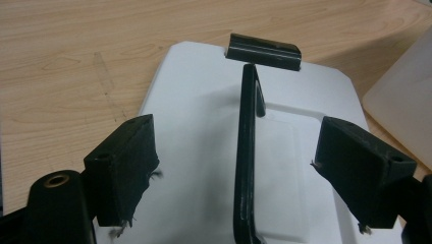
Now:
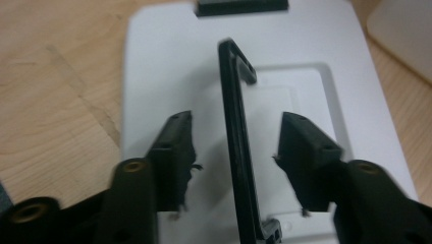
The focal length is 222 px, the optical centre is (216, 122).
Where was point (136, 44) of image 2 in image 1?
[171, 62]
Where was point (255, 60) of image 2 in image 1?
[266, 98]
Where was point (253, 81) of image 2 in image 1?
[262, 114]
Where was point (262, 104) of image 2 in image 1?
[267, 132]
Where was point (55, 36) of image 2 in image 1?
[105, 47]
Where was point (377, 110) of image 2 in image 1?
hidden
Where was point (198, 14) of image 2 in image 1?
[226, 56]
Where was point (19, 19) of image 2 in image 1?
[82, 31]
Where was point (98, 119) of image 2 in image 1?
[114, 115]
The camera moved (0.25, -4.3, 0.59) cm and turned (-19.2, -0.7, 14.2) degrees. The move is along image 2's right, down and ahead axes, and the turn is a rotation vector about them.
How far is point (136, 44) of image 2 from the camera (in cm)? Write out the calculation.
Match in image 1: (171, 62)
Lens distortion: small
With the camera's turn undone = (171, 62) rotated by (19.2, 0.7, -14.2) degrees = (141, -12)
Shift in y = -12 − 44 = -56 px
Pixels from centre = -12 − 122 = -134 px
Depth = (focal length × move down − pixels from centre × move ahead) / shift = (222 × (-4.3) − (-134) × 0.59) / (-56) = (-954.6 − (-79.06)) / (-56) = -875.54 / (-56) = 15.6 cm
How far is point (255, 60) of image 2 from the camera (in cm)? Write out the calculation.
Match in image 1: (266, 98)
Lens distortion: small
With the camera's turn undone = (266, 98) rotated by (19.2, 0.7, -14.2) degrees = (256, 3)
Shift in y = 3 − 60 = -57 px
Pixels from centre = 3 − 122 = -119 px
Depth = (focal length × move down − pixels from centre × move ahead) / shift = (222 × (-4.3) − (-119) × 0.59) / (-57) = (-954.6 − (-70.21)) / (-57) = -884.39 / (-57) = 15.5 cm
